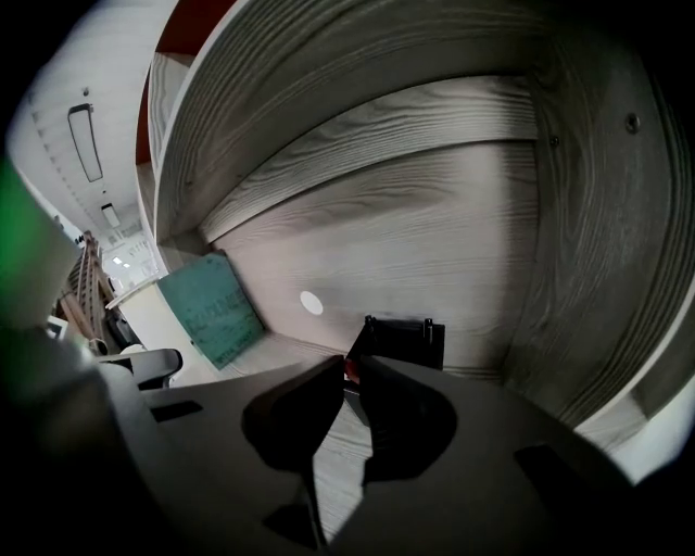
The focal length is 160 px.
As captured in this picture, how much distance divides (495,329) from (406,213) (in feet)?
0.563

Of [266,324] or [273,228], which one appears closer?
[273,228]

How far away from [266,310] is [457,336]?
0.386 m

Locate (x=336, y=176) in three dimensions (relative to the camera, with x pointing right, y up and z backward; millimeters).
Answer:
(-16, 99, -147)

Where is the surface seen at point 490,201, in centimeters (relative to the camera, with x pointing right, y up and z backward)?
(11.6, 6.3, -10.7)

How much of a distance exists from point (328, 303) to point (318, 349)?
0.133 m

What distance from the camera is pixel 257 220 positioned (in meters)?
0.233

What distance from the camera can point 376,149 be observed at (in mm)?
117

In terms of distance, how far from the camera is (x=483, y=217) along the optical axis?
0.378 feet

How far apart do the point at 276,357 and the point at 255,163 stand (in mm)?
362

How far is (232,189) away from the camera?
0.661 ft

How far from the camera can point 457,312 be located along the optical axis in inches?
6.61

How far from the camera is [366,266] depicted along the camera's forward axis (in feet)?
0.629

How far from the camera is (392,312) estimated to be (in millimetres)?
208

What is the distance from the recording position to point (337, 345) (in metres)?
0.307

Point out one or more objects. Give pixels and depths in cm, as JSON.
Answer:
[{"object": "black pen holder", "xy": [402, 340], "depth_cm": 16.1}, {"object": "white round disc", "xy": [312, 303], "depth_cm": 27.3}]

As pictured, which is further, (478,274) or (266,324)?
(266,324)

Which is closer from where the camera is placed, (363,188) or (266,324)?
(363,188)
